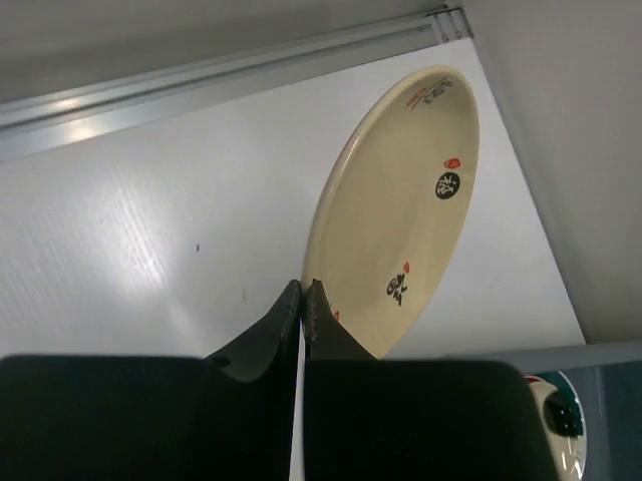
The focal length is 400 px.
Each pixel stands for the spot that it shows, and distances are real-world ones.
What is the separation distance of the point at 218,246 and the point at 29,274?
14.5 centimetres

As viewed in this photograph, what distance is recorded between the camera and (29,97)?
0.324 metres

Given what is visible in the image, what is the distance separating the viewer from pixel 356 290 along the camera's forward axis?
0.201m

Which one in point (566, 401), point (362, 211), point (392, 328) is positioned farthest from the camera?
point (566, 401)

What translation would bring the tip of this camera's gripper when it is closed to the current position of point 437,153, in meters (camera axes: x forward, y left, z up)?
(0.063, -0.069, 0.065)

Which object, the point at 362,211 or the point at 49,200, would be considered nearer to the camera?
the point at 362,211

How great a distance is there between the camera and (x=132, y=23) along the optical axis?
0.314m

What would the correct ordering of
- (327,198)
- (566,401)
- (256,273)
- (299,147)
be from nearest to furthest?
(327,198), (256,273), (299,147), (566,401)

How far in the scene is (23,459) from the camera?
3.0cm

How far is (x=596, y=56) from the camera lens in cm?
47.0

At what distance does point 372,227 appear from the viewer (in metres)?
0.197

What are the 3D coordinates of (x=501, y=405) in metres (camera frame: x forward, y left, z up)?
(0.032, -0.015, -0.013)

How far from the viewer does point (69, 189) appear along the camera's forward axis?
1.032 feet

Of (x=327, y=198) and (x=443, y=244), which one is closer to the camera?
(x=327, y=198)

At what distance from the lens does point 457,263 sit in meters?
0.497

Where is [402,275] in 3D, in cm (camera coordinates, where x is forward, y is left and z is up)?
(23.5, -4.9, -1.8)

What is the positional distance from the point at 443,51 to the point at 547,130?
0.603ft

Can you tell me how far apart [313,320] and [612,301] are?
2.141 feet

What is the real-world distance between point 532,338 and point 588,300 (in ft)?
0.471

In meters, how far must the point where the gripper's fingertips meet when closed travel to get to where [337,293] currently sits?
0.040

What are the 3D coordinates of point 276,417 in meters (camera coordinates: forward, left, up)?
(0.061, 0.007, -0.027)

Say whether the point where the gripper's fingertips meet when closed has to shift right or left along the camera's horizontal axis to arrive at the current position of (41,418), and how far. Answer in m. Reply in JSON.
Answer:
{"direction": "left", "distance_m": 0.016}

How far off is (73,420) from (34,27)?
344 millimetres

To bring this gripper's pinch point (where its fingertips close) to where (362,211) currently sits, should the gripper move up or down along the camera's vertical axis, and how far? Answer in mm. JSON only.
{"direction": "up", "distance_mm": 32}

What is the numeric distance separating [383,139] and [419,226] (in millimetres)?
76

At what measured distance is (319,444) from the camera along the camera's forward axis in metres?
0.030

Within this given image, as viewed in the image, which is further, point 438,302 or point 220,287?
point 438,302
